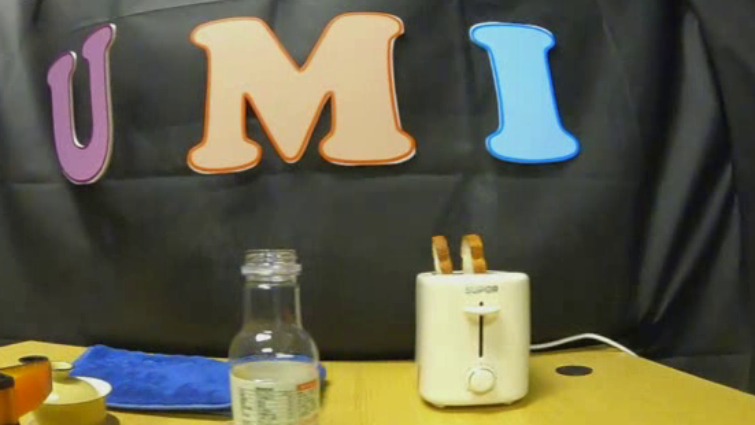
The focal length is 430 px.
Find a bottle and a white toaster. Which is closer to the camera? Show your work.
Bottle: pixel (276, 384), depth ~ 25.7 cm
White toaster: pixel (473, 336), depth ~ 42.8 cm
Comparison: 25.7 < 42.8
Answer: bottle
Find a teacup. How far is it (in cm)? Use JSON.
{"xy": [70, 409], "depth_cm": 29.1}
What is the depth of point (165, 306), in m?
0.721
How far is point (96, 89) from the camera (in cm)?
60.3
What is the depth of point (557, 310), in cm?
63.0
